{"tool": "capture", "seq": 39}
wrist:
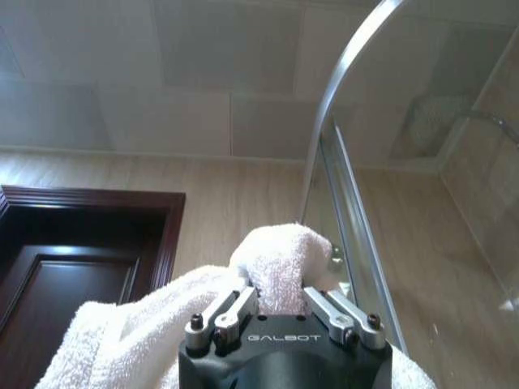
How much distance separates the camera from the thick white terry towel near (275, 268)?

About 18.8 cm

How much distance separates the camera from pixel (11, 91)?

About 110.8 cm

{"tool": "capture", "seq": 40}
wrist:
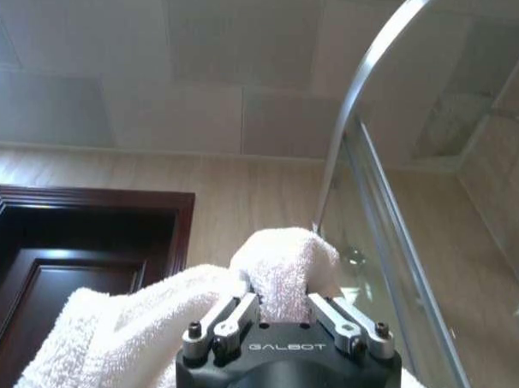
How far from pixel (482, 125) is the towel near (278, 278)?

About 155.4 cm

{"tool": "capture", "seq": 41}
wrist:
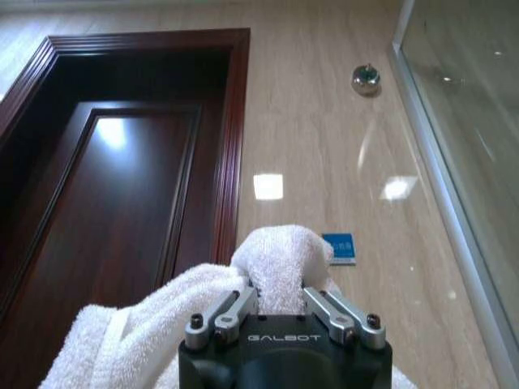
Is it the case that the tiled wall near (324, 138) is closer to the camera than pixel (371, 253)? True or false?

False

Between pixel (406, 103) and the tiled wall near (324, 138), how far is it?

About 27.7 cm

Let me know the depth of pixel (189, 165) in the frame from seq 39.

About 129.6 cm

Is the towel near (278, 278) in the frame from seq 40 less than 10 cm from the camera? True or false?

False

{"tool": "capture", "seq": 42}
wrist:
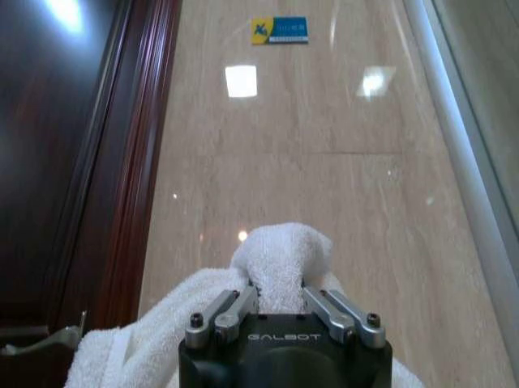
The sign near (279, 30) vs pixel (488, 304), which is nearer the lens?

Pixel (488, 304)

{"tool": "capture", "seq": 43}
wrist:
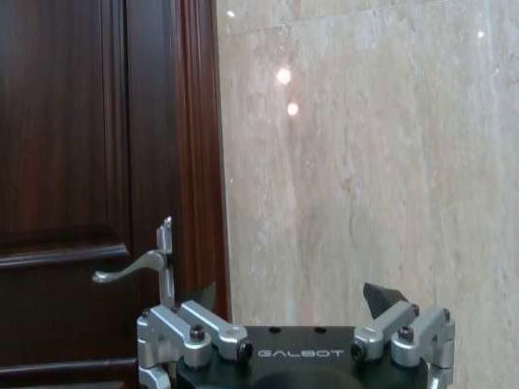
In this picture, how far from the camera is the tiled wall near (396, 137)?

About 34.2 cm

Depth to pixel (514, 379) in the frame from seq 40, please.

About 88.1 cm

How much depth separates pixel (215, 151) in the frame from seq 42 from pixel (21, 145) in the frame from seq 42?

About 9.8 cm

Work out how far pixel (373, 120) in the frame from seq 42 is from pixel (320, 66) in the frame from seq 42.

About 13.4 cm

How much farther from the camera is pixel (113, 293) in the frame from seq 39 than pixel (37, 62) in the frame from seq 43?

49.5 cm

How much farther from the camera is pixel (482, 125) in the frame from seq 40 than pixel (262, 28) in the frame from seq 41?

28.8 cm

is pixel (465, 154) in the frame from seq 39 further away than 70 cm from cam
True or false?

True

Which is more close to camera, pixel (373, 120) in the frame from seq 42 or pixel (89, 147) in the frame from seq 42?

Pixel (373, 120) in the frame from seq 42

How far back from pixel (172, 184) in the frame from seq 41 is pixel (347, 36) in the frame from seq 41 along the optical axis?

About 15.3 cm

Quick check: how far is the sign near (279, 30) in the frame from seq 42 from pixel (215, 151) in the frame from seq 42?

About 26.6 cm

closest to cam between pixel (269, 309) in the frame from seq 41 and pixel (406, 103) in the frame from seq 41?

Pixel (269, 309) in the frame from seq 41

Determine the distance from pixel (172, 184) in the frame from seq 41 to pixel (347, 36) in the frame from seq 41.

About 74.0 cm

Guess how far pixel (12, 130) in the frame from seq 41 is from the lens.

About 79.1 cm

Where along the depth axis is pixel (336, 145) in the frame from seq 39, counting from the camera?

About 78.5 cm

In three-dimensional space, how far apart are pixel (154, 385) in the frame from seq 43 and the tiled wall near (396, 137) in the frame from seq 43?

About 30.5 cm

